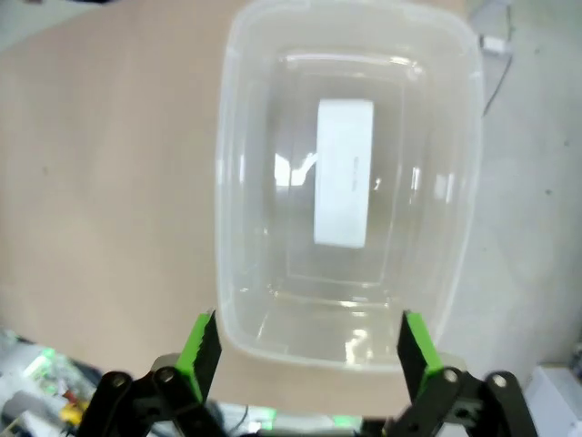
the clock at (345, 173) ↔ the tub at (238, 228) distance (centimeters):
10.8
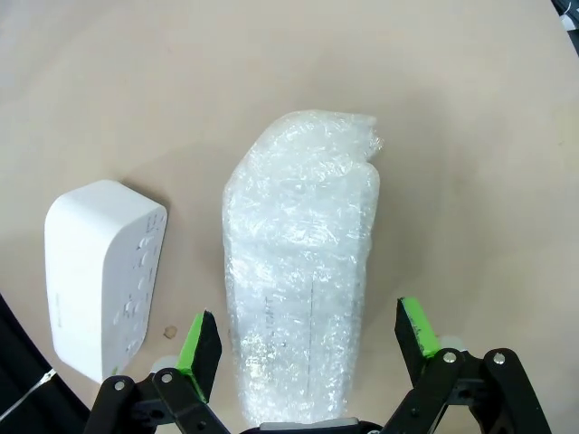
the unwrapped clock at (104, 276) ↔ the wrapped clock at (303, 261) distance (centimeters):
10.6
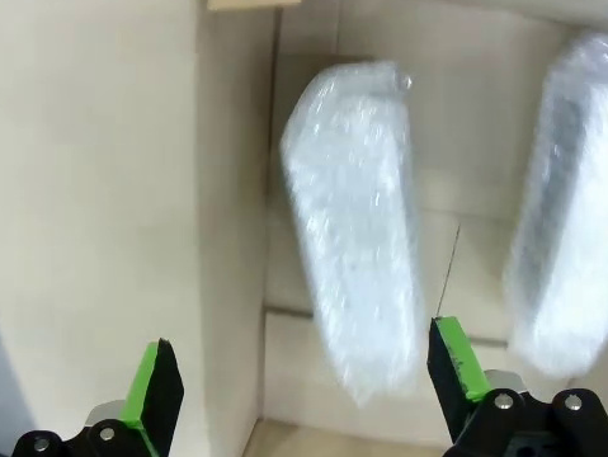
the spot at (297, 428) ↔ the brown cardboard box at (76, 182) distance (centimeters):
29.2
